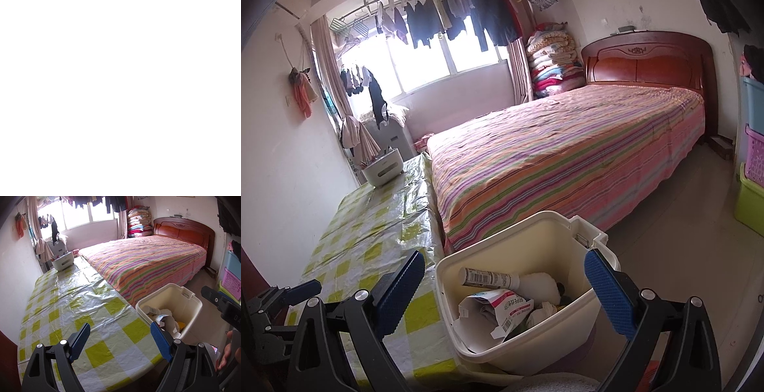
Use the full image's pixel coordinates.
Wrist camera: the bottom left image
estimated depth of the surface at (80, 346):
7.8 centimetres.
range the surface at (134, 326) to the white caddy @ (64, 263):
76.0 centimetres.
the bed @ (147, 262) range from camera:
52.4 centimetres.
